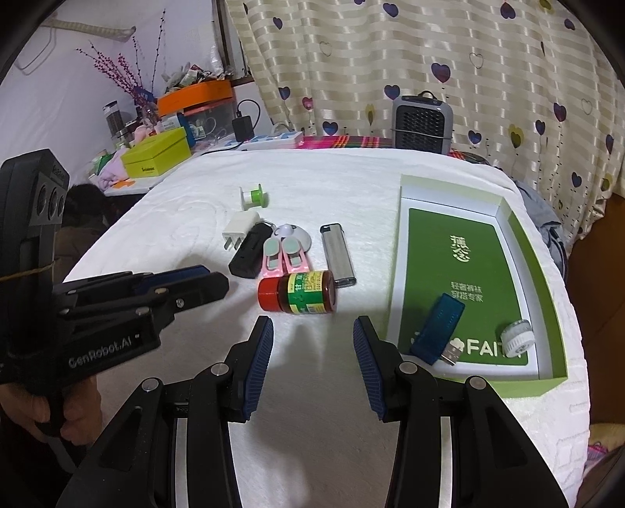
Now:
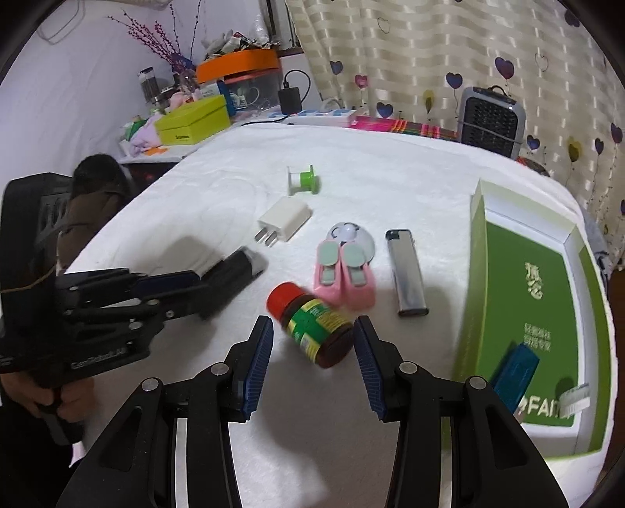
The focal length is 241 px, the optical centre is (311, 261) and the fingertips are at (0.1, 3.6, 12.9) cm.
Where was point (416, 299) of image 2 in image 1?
[345, 272]
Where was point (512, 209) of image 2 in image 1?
[438, 195]
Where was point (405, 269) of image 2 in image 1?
[335, 251]
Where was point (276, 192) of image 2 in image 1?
[232, 209]
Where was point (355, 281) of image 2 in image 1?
[294, 264]
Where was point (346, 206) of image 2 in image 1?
[289, 214]
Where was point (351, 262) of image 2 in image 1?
[289, 250]
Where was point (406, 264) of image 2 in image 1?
[335, 248]
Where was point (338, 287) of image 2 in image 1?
[280, 270]
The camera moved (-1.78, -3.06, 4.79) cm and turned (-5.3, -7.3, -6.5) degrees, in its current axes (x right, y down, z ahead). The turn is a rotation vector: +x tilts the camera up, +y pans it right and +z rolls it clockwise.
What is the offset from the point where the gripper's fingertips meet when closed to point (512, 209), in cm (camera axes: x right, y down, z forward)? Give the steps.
Match in image 1: (438, 195)
Lens distortion: too large to triangulate
Estimated depth ≈ 18.8 cm
Right of the camera ≈ 21.8 cm
Down from the camera ≈ -5.7 cm
From the fingertips = (right, down, depth) − fingertips = (21.8, -5.7, 18.8) − (0.1, 3.6, 12.9) = (21.7, -9.3, 5.9) cm
Between the fingers? no
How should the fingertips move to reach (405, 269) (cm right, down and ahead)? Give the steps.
Match in image 1: (335, 251)
Lens distortion: too large to triangulate
Estimated depth ≈ 16.8 cm
Right of the camera ≈ 7.0 cm
Down from the camera ≈ 0.6 cm
From the fingertips = (right, down, depth) − fingertips = (7.0, 0.6, 16.8) − (0.1, 3.6, 12.9) = (6.9, -3.0, 3.9) cm
Between the fingers? no
